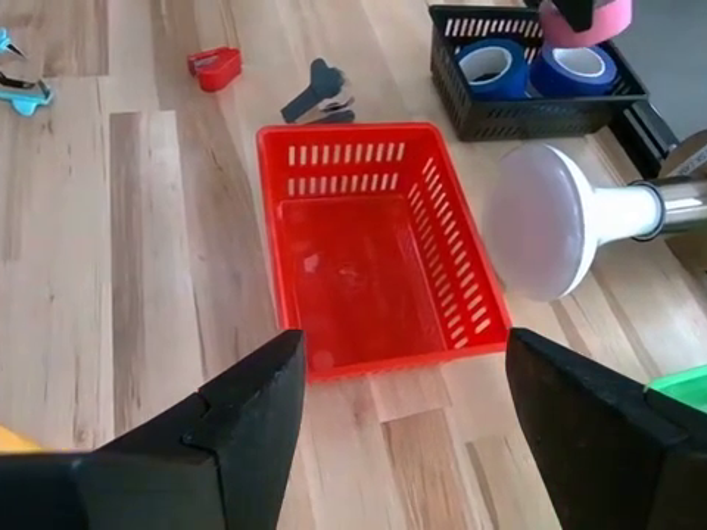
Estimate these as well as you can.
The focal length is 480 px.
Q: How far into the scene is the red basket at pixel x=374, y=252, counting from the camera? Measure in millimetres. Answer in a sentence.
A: The distance between the lens and the red basket at pixel x=374, y=252 is 315 mm.
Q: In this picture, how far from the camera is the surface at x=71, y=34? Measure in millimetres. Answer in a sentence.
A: Seen from the camera, the surface at x=71, y=34 lies at a depth of 376 mm.
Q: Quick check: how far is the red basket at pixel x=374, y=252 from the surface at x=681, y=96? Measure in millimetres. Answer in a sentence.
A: The distance separating the red basket at pixel x=374, y=252 and the surface at x=681, y=96 is roughly 2309 mm.
